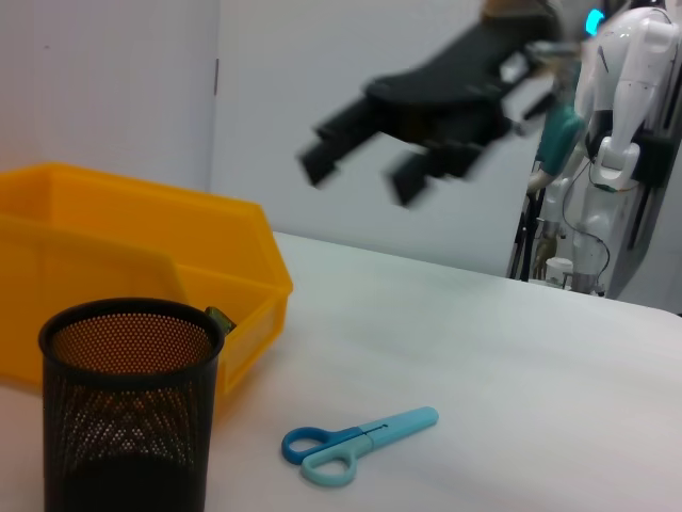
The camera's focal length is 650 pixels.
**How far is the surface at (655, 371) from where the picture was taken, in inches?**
23.2 in

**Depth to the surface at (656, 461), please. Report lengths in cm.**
45.4 cm

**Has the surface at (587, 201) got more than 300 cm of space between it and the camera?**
No

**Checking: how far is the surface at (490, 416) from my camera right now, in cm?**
48.1 cm

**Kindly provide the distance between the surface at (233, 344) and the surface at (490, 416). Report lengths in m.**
0.202 m

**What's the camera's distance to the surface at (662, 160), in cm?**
178.2 cm

